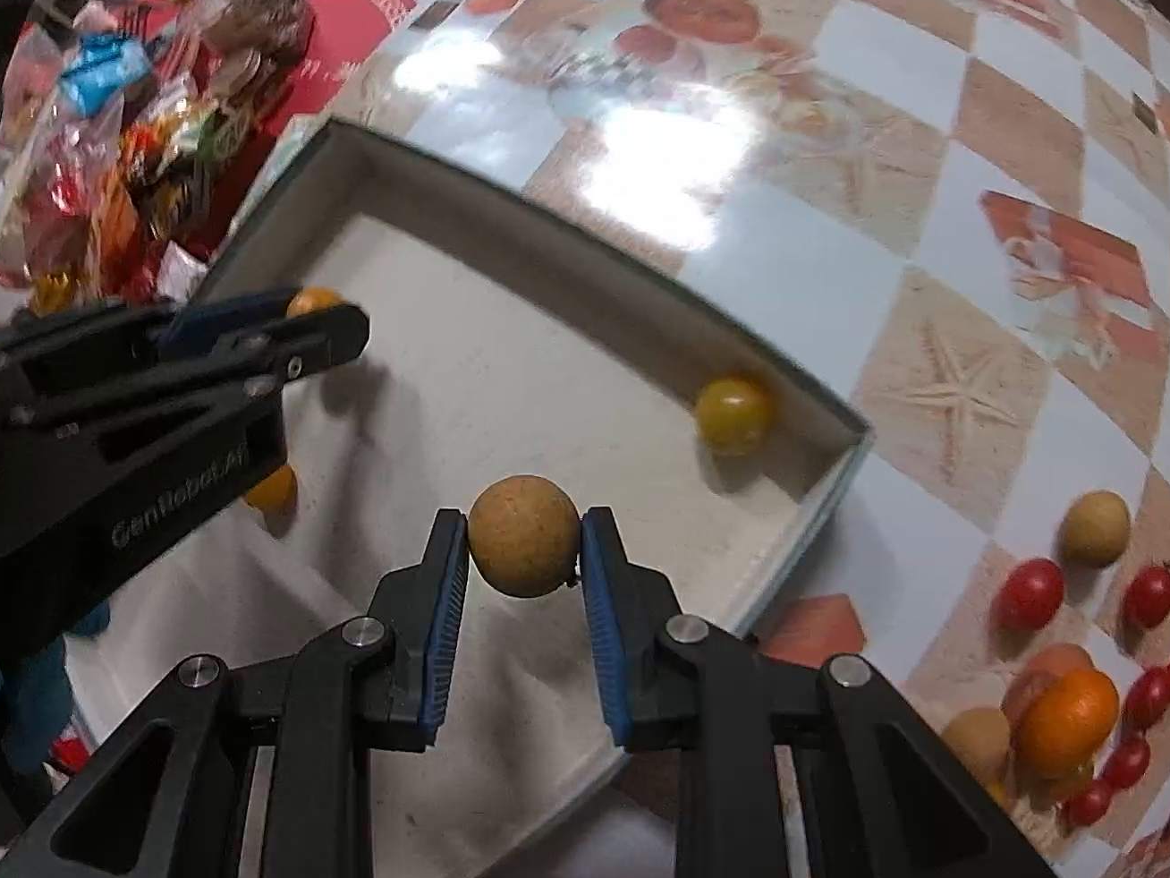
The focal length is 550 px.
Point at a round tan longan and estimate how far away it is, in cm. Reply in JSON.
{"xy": [523, 535], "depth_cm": 10.6}
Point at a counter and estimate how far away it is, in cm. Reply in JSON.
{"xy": [803, 47], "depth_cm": 16.9}
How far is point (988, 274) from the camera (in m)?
0.132
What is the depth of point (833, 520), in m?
0.136
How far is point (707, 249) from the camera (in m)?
0.165
